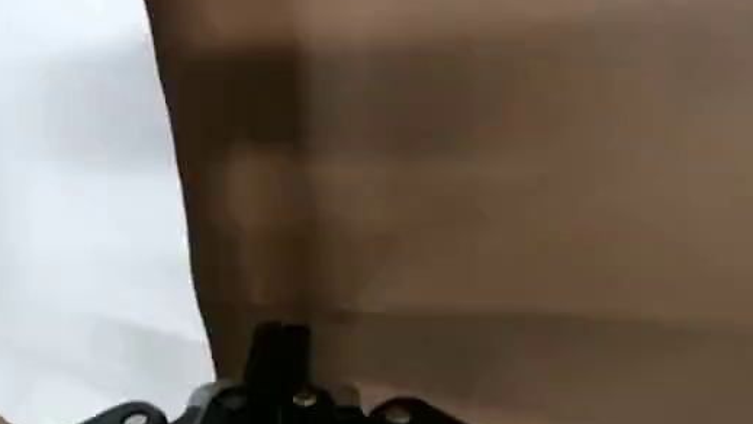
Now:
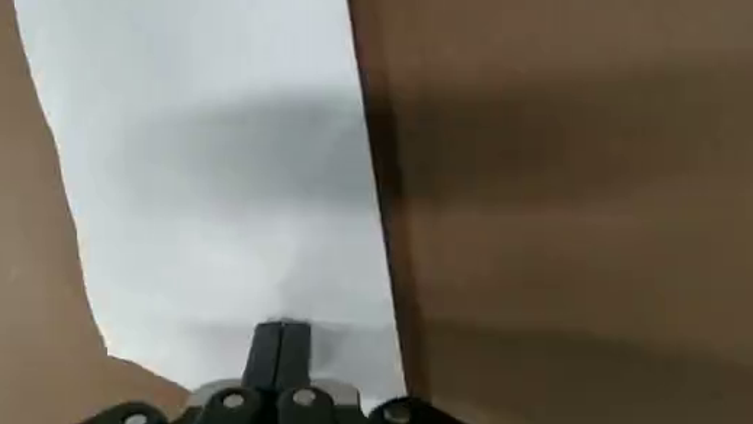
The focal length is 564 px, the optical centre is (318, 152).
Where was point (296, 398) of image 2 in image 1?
on the gripper
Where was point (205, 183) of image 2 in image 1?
out of view
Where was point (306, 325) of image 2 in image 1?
on the gripper
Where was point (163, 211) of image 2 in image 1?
out of view
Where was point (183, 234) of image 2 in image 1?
out of view
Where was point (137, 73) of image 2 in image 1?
out of view
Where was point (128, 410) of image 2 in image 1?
on the gripper
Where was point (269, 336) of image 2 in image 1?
on the gripper
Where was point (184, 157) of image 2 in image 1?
out of view
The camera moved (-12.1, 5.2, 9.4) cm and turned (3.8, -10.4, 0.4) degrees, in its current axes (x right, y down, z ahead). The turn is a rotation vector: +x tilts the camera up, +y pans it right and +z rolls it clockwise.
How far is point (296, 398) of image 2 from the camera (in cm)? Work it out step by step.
Match in image 1: it moves with the camera, so can't triangulate
Depth by eye ≈ 10.8 cm
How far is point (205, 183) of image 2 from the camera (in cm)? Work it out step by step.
Match in image 1: out of view, so can't triangulate
Depth by eye ≈ 16.9 cm
